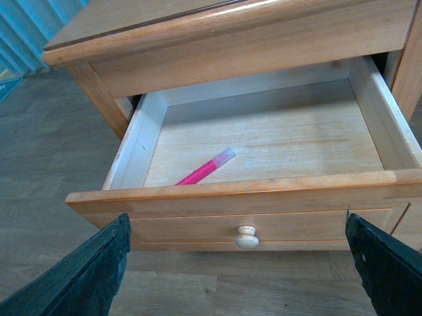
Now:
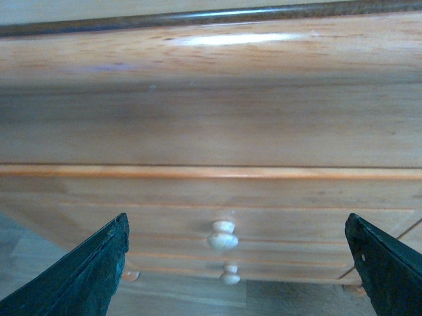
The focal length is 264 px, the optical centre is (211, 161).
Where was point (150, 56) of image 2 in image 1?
[213, 19]
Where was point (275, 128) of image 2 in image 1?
[263, 47]
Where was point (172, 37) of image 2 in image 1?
[219, 11]
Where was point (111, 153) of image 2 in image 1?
[191, 75]
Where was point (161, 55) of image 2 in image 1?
[216, 18]
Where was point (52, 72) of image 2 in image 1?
[179, 31]
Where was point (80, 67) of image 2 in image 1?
[189, 27]
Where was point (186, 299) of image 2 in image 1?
hidden
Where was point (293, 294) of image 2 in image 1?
hidden
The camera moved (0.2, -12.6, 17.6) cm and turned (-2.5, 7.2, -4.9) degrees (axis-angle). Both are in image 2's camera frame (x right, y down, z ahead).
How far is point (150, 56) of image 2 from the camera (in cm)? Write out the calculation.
Same point in image 1: (213, 19)
Lens distortion: small
With the camera's turn undone = (213, 19) rotated by (2.5, -7.2, 4.9) degrees = (192, 2)
Disparity in y = 2 - 56 = -54 px
Pixels from centre = 2 - 161 = -159 px
Depth = (focal length · move down - pixels from centre · move ahead) / disparity = (264 · (-12.6) - (-159) · 17.6) / (-54) = (-3326.4 - (-2798.4)) / (-54) = -528 / (-54) = 9.8 cm
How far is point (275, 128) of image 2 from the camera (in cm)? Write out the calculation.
Same point in image 1: (263, 47)
Lens distortion: small
With the camera's turn undone = (263, 47) rotated by (2.5, -7.2, 4.9) degrees = (240, 39)
Disparity in y = 39 - 128 = -89 px
Pixels from centre = 39 - 161 = -122 px
Depth = (focal length · move down - pixels from centre · move ahead) / disparity = (264 · (-12.6) - (-122) · 17.6) / (-89) = (-3326.4 - (-2147.2)) / (-89) = -1179.2 / (-89) = 13.2 cm
